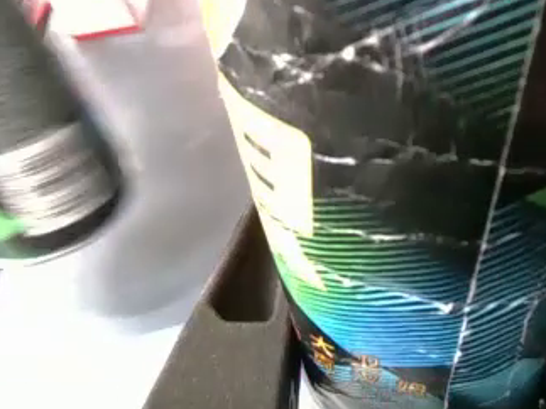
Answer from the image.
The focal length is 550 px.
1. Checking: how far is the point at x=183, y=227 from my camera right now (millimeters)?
292 millimeters.
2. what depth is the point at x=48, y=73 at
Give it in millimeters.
185 millimeters.
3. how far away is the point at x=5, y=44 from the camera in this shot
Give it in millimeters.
173 millimeters.
